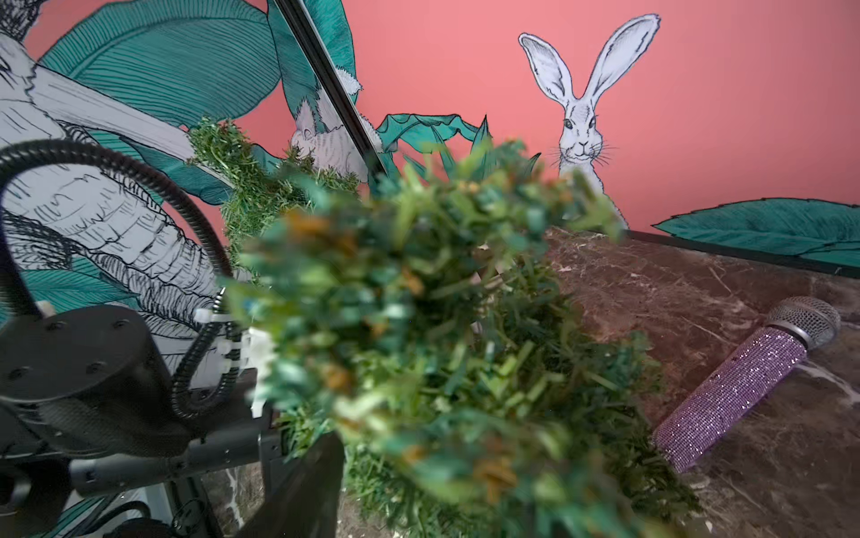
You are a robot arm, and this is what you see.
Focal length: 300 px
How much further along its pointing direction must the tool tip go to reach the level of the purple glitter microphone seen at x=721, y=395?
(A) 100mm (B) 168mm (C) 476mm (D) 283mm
B

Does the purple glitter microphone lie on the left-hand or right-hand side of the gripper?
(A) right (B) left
A

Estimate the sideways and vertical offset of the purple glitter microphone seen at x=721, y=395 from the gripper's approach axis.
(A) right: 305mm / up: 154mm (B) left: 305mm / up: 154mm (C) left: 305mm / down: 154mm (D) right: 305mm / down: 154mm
D

